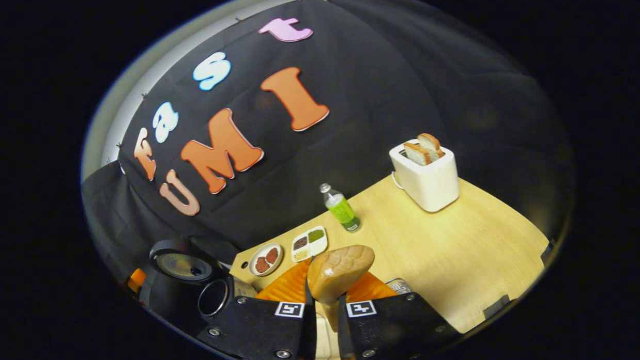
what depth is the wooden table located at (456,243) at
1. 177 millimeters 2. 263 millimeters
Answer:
2. 263 millimeters
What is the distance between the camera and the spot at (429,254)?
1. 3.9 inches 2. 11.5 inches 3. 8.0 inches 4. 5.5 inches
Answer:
2. 11.5 inches
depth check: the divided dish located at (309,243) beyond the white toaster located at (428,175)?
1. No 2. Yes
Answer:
2. Yes
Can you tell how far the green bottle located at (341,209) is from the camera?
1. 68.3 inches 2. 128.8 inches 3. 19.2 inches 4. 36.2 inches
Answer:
3. 19.2 inches
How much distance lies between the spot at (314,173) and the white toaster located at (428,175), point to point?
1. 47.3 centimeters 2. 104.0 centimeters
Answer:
1. 47.3 centimeters
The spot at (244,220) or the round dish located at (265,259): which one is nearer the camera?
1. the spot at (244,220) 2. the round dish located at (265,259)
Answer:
2. the round dish located at (265,259)
